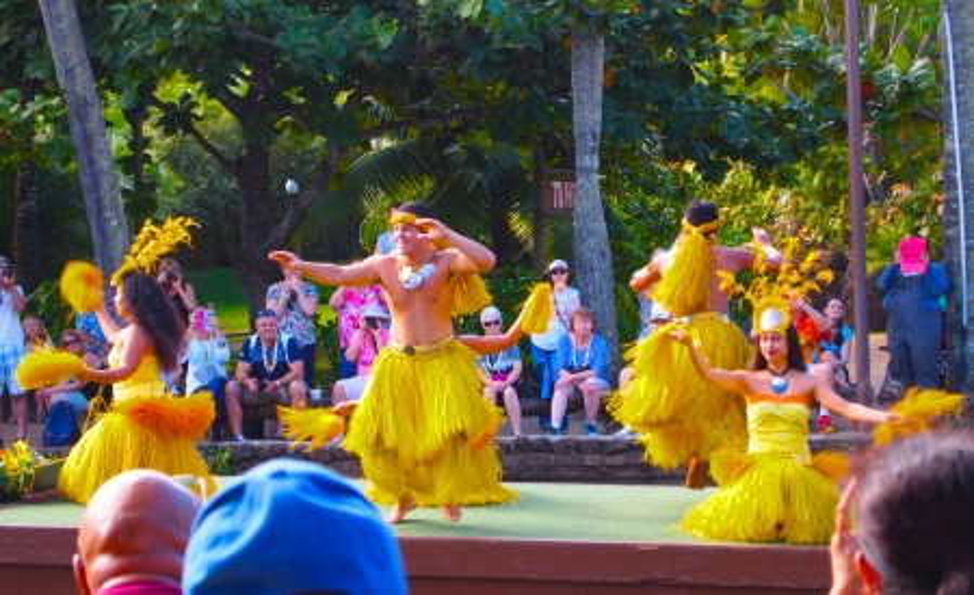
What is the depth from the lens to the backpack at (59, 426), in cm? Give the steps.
Opposite edges: (60, 400), (60, 447)
Actual span across the view ≈ 28.5 cm
Span in the image = 447 - 400 = 47 px
Focal length ≈ 2730 px
Distance from the camera = focal length · actual span / span in the image = 2730 · 28.5 / 47 = 1655.4 cm
